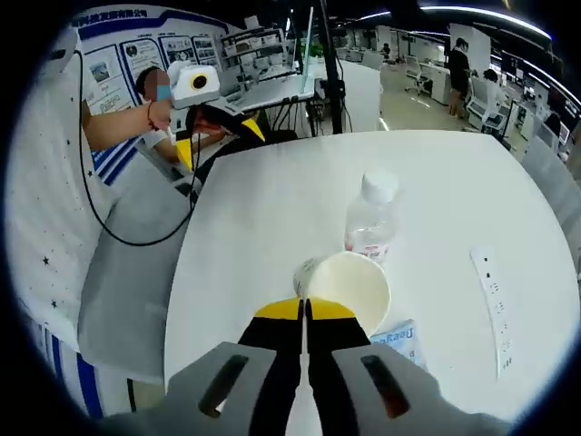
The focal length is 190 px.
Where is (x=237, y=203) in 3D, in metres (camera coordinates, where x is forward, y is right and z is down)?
(0.418, -0.144, -0.020)

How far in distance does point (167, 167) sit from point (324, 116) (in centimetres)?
206.7

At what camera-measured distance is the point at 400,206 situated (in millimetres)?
343

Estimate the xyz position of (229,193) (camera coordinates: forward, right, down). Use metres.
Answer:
(0.444, -0.175, -0.044)

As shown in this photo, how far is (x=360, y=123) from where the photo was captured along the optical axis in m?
1.894

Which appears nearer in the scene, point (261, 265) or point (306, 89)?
point (261, 265)

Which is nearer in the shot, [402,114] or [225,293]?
[225,293]

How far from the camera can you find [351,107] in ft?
5.721

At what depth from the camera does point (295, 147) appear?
534mm

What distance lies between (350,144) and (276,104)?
234mm

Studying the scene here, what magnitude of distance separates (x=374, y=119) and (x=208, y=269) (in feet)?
7.018

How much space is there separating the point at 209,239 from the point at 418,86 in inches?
188.87

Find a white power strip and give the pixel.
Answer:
(496,309)

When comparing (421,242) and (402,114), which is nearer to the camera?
(421,242)

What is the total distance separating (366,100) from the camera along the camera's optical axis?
1674 millimetres

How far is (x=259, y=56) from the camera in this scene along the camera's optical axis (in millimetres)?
3069

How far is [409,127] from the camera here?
2.064m

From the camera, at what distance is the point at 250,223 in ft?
1.216
